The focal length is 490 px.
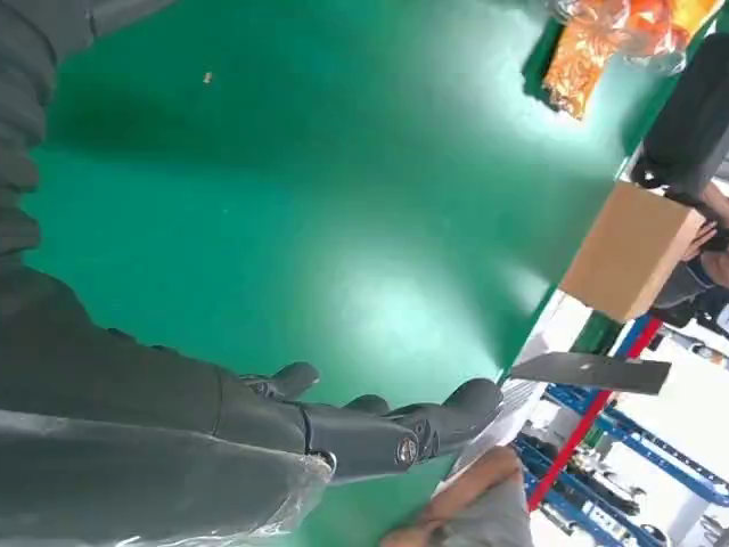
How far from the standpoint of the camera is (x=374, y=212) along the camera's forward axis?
33.4 cm

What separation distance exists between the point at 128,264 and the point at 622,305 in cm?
79.3

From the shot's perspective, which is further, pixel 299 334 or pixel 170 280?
pixel 299 334

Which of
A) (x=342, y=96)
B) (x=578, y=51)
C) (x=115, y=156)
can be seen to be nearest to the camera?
(x=115, y=156)

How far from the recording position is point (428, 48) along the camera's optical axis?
29.6 centimetres

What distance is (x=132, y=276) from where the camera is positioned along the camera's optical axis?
8.51 inches

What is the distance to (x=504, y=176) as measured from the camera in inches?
18.59

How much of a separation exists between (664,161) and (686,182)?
0.230 feet

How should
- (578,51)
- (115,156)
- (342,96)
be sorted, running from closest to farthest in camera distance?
(115,156) → (342,96) → (578,51)

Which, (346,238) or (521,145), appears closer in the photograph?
(346,238)

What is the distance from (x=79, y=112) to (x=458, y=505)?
106.9 cm

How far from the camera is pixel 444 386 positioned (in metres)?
0.66

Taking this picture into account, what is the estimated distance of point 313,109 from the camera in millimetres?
250

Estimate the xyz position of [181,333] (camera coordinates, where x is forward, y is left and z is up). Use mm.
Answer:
(254, 94, -31)

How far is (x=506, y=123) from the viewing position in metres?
0.42

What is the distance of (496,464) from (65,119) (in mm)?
1165

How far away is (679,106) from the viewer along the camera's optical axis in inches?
31.10

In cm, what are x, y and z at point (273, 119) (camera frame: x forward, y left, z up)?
(23.4, 4.3, 7.3)

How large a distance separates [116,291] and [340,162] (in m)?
0.14

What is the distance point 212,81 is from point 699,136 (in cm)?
85.0

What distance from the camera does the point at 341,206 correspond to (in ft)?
1.00

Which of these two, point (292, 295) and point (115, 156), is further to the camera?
point (292, 295)

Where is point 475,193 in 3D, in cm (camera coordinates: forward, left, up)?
(44.1, -10.0, 7.2)
